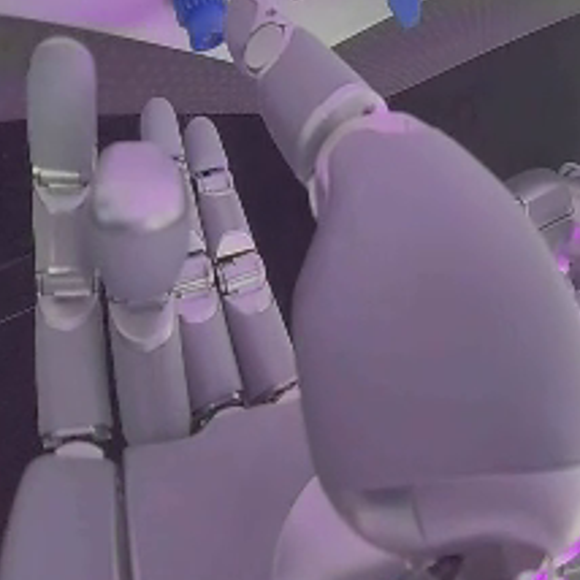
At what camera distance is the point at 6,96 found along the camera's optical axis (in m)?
0.138

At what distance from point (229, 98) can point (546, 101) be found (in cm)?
68.5

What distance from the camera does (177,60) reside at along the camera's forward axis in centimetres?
19.2

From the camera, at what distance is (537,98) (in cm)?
60.1

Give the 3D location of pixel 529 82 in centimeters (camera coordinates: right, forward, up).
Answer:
(50.0, 59.6, 32.1)

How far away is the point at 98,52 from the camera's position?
0.476 feet

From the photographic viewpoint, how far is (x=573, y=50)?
54.8 centimetres

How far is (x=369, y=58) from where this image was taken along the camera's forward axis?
0.330 metres

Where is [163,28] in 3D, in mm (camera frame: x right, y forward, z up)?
(-61, 144, 94)

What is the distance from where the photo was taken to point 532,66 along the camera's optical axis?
0.585 m

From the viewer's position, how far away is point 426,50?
0.374 meters

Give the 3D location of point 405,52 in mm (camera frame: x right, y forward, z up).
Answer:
(130, 355, 209)

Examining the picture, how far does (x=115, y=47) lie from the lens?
0.486ft
